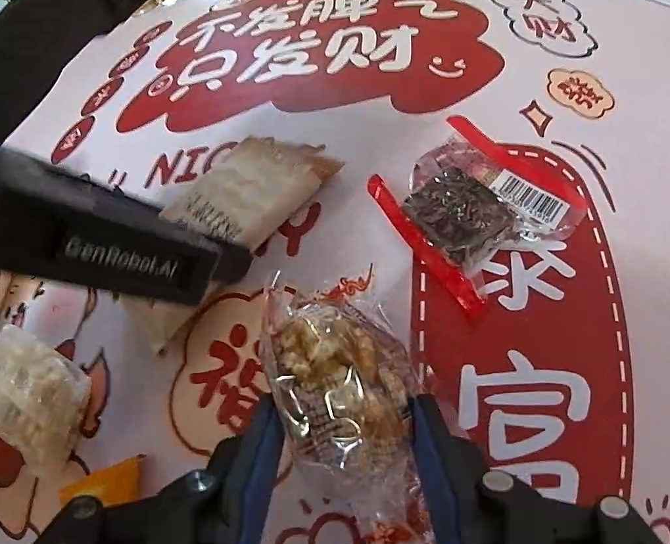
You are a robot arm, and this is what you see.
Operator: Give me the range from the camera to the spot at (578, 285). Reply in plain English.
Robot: The distance between the camera and the spot at (578, 285) comes out to 15.2 cm.
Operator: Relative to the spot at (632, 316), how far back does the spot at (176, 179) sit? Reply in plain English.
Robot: How much farther the spot at (176, 179) is than the spot at (632, 316) from the camera: 10.1 cm.
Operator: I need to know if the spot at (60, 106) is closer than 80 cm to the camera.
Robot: Yes.
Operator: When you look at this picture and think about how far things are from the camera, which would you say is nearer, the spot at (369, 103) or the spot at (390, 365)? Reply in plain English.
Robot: Between the spot at (369, 103) and the spot at (390, 365), the one closer to the camera is the spot at (390, 365).
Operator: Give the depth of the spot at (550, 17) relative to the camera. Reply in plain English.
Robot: The photo places the spot at (550, 17) at a depth of 26.6 cm.
